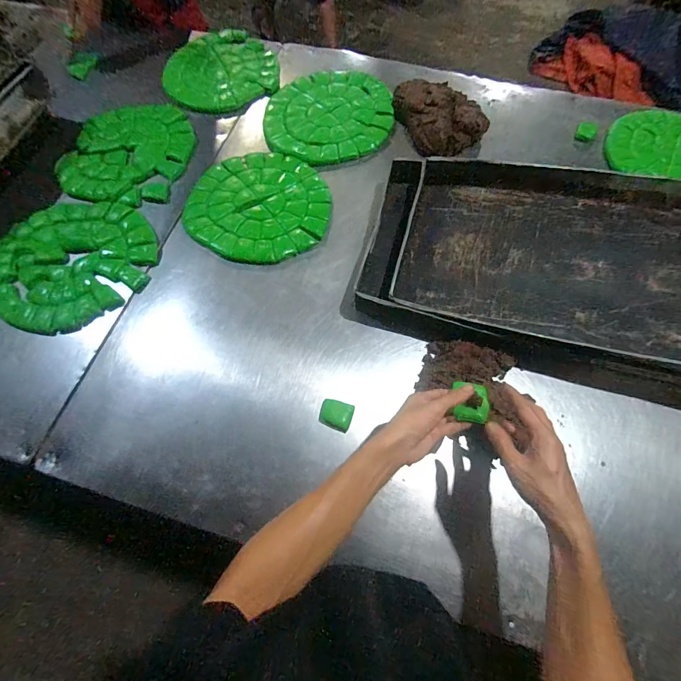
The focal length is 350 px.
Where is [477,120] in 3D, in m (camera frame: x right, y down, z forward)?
(0.329, -0.530, 0.856)

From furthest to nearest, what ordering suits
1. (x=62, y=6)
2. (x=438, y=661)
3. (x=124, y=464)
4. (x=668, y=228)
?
(x=62, y=6) → (x=668, y=228) → (x=124, y=464) → (x=438, y=661)

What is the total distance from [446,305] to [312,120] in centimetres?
60.5

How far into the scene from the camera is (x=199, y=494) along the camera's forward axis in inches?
22.35

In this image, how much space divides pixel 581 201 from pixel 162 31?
1396mm

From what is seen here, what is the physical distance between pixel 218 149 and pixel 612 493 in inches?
42.39

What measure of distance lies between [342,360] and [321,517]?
302 millimetres

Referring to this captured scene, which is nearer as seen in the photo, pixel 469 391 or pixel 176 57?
pixel 469 391

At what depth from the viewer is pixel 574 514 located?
369mm

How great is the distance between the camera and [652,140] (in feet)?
2.78

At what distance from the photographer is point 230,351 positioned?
2.156 feet

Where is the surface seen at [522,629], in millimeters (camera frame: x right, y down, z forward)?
(250, 398, 488)

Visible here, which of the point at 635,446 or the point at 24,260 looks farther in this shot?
the point at 24,260

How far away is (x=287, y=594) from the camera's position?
0.37 metres

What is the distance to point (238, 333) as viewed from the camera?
2.211ft

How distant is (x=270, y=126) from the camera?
0.90m

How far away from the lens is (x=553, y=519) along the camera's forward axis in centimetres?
37.6

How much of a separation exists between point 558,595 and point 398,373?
0.36 m

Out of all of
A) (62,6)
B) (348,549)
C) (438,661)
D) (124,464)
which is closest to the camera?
(438,661)

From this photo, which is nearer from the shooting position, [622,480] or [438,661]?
[438,661]

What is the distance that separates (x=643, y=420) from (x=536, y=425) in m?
0.33

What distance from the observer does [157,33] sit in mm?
1181

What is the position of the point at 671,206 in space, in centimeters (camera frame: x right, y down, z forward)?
(64.0, -25.9, 68.7)
